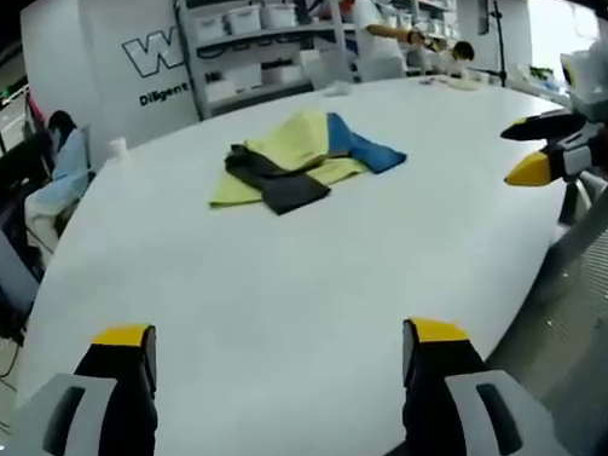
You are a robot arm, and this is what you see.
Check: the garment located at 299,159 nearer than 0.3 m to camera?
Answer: Nope
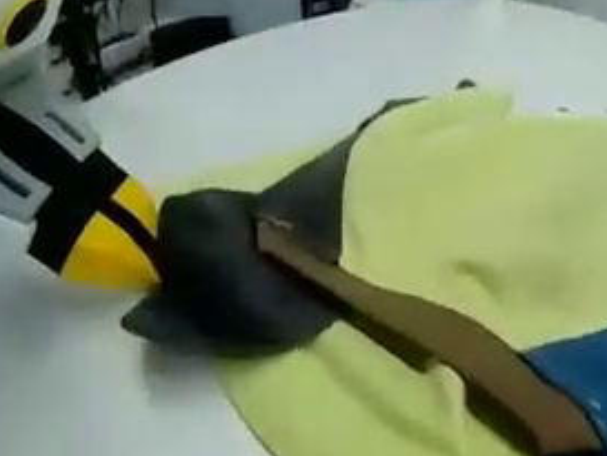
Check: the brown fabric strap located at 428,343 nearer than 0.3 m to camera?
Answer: Yep
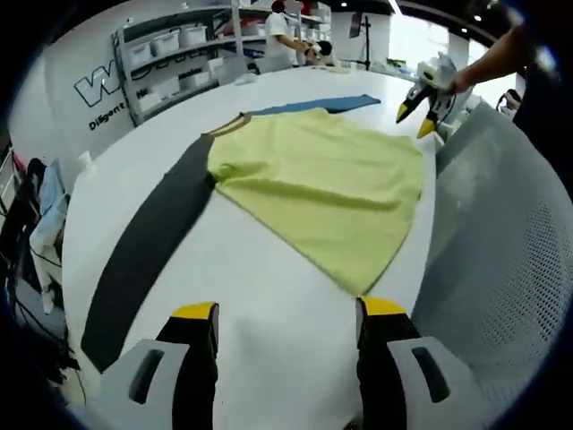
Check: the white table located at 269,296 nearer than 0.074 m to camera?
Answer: Nope
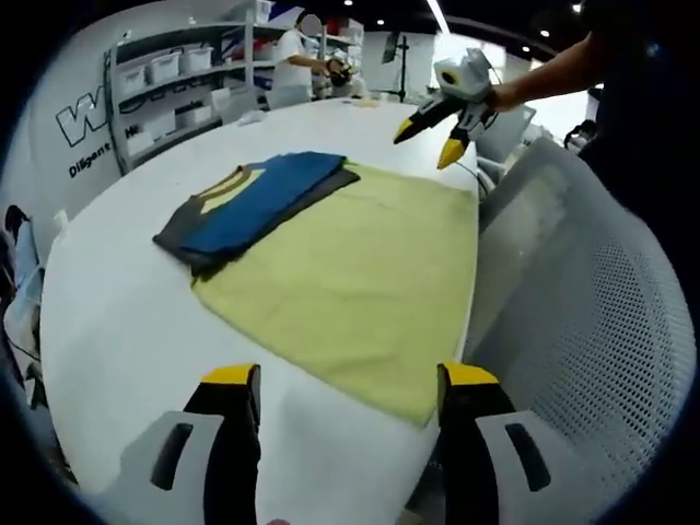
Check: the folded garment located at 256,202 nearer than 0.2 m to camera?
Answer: Nope
